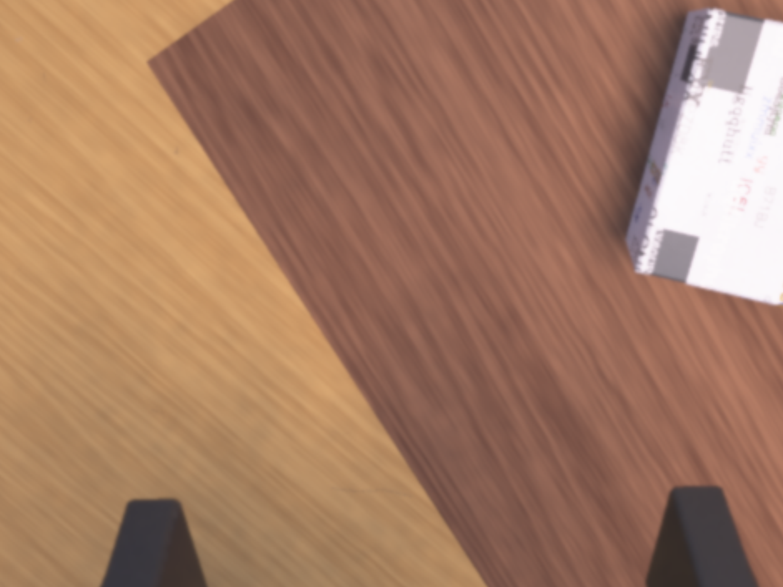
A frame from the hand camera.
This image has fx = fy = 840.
1. From the camera, how far is the point at (313, 142)? Answer in metres.
0.237
2. Is the point at (315, 426) located on the left relative to the gripper in this image?
yes
3. If the end effector travels 0.2 metres straight along where it's pointed, does it stop short of the point at (315, 426)?
no
4. How far do the fingertips need to slide left or right to match up with the point at (313, 142)? Answer in metres.
left: 0.030
